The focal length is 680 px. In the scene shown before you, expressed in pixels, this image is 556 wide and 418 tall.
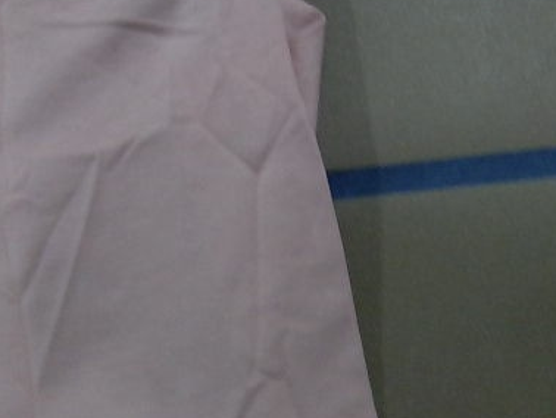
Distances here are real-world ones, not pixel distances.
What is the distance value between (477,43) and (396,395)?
0.117m

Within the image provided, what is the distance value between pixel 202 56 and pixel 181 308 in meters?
0.086

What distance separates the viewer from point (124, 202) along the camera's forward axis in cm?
23.4

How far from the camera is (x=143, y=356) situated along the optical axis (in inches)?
8.91

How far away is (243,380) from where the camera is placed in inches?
8.54

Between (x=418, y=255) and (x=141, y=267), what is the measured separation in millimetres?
91

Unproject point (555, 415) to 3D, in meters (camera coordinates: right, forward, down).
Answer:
(0.081, 0.199, 0.060)

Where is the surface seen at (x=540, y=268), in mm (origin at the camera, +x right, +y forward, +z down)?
(80, 206, 18)

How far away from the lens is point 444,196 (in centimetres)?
21.6

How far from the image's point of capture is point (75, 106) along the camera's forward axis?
0.245m

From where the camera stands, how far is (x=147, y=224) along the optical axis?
0.232 meters

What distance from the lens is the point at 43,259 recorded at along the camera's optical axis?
0.782ft

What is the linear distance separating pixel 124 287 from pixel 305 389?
0.068 metres

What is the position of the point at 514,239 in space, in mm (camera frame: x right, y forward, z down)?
(73, 209, 9)

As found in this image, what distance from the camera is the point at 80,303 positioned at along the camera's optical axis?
233 millimetres

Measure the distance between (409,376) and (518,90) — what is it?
3.84 inches

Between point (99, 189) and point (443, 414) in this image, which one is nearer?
point (443, 414)

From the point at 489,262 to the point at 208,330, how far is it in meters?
0.091

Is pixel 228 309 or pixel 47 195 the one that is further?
pixel 47 195

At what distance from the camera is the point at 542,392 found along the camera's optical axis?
20.1cm

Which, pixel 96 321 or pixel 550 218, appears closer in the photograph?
pixel 550 218
